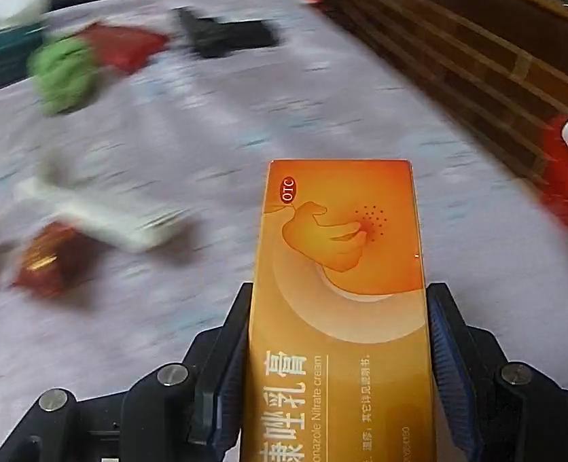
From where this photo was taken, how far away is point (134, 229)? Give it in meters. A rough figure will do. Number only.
0.23
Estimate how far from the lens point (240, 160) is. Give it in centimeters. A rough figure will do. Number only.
33
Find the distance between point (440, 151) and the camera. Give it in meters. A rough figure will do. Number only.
0.34
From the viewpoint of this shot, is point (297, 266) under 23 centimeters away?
yep
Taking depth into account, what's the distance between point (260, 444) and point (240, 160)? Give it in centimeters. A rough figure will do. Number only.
27
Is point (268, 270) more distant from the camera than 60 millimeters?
yep
